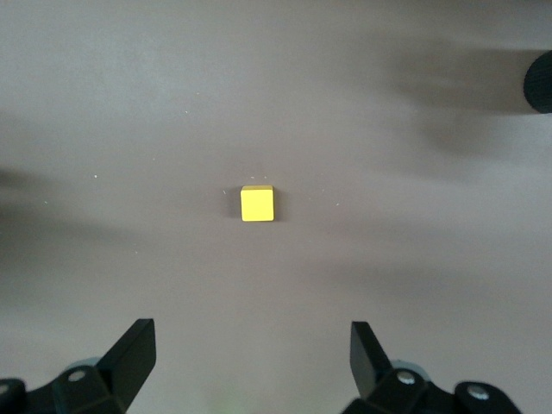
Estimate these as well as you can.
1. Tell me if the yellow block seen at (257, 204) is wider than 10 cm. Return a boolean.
False
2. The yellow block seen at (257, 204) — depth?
Looking through the camera, the yellow block seen at (257, 204) is about 518 mm away.
